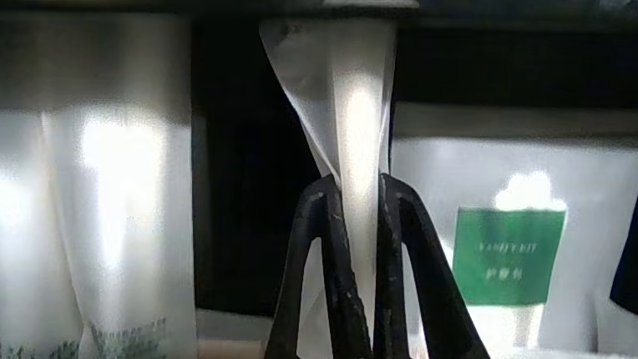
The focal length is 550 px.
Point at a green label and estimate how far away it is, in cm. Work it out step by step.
Position in the image: (507, 241)
Opposite edges: (507, 305), (510, 211)
Size in the image = √((510 − 507)² + (305 − 211)²) = 94 px
Physical size ≈ 2.6 cm
Depth = focal length × physical size ÷ size in the image = 550 × 2.6 ÷ 94 = 15.2 cm
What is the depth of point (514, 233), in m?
0.143
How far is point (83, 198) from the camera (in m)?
0.132
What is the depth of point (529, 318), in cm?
15.1
